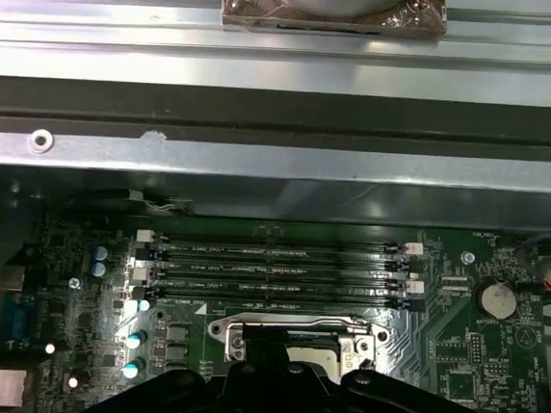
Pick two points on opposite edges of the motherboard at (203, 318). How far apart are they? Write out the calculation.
Physical size ≈ 31.0 cm
Endpoints: (2, 319), (542, 318)
Size in pixels = √((542 - 2)² + (319 - 318)²) = 540 px
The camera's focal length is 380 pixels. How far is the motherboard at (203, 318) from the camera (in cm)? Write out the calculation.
Distance = focal length × physical size / size in pixels = 380 × 31.0 / 540 = 21.8 cm
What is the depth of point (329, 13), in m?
0.27
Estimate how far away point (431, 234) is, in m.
0.23
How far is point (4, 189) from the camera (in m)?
0.15
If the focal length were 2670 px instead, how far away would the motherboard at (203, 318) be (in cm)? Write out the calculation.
Distance = focal length × physical size / size in pixels = 2670 × 31.0 / 540 = 153.3 cm
